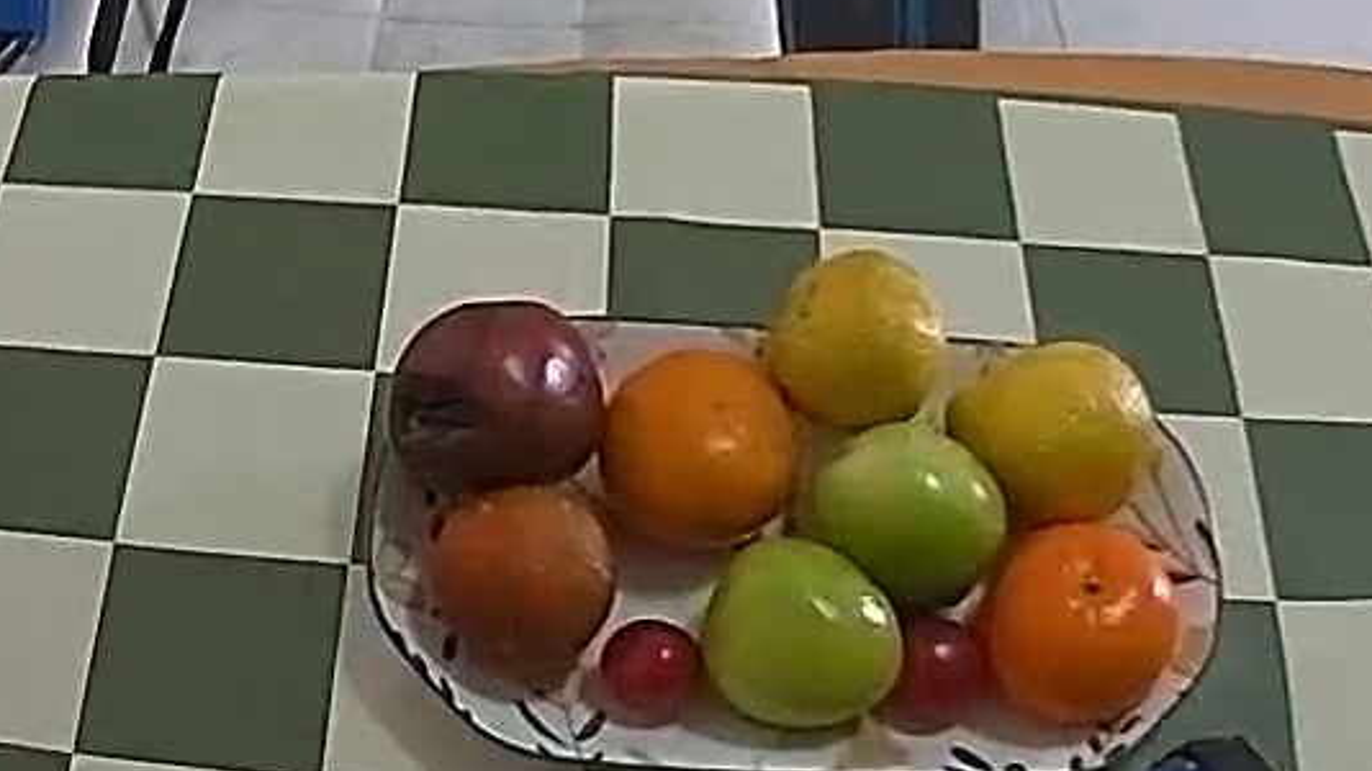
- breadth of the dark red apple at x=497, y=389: 0.065 metres
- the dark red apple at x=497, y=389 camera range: 0.461 metres
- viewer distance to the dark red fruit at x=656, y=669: 0.457 metres
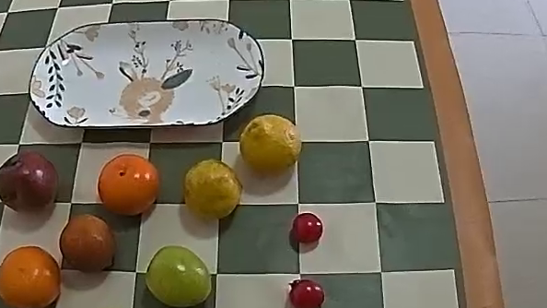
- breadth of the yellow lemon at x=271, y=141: 0.058 metres
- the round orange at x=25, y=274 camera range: 0.500 metres
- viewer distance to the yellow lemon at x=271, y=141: 0.553 metres
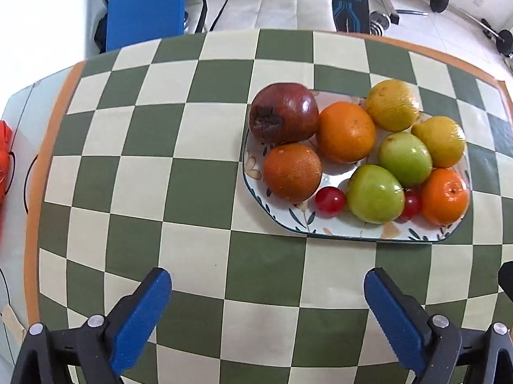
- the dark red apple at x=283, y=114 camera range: 0.194 metres
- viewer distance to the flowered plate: 0.238 metres
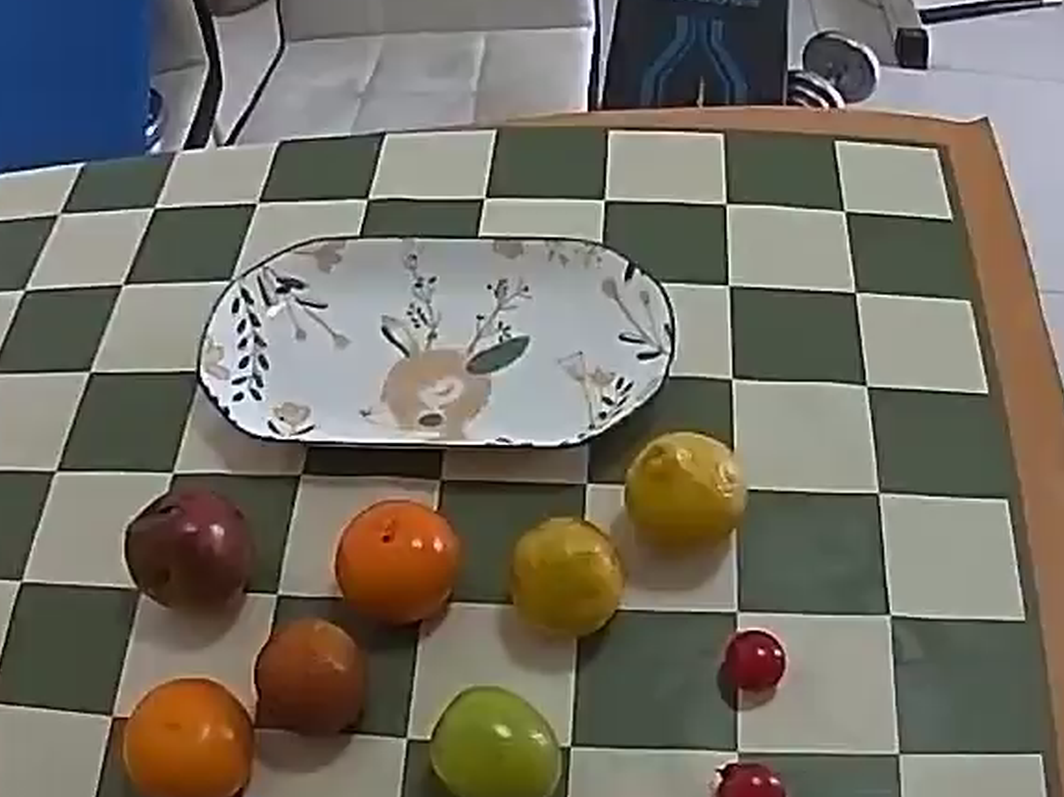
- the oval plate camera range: 0.665 metres
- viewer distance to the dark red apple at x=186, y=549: 0.537 metres
